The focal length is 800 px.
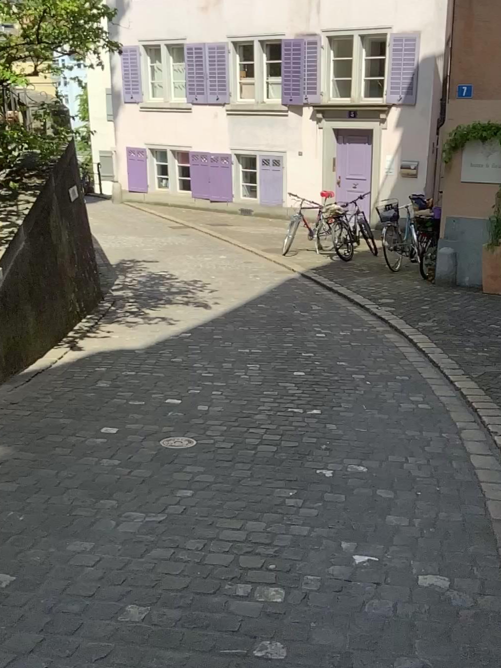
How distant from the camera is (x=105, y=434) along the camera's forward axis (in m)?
4.33

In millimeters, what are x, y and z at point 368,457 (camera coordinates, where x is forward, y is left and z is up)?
(4051, -607, -635)

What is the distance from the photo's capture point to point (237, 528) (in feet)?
10.2

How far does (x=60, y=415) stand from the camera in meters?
4.67

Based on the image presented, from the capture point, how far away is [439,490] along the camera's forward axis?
11.7ft

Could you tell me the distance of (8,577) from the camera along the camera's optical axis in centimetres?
271

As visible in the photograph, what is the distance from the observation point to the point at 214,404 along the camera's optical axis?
499 cm

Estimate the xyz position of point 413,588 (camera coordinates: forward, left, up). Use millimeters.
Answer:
(2638, -551, -861)

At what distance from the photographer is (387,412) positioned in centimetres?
492

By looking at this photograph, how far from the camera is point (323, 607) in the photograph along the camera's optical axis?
251 centimetres

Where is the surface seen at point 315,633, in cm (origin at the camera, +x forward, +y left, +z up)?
(236, -20, -91)

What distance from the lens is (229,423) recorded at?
181 inches
